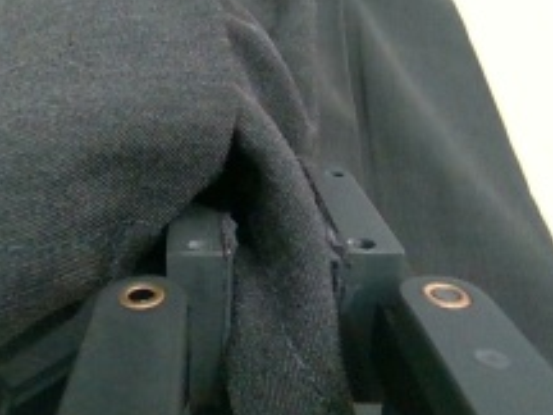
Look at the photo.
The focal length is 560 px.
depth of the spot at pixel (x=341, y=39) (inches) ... 9.3
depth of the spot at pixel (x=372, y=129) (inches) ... 8.8
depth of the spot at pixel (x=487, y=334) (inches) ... 2.7
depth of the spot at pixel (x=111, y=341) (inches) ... 2.4
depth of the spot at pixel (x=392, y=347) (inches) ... 2.9
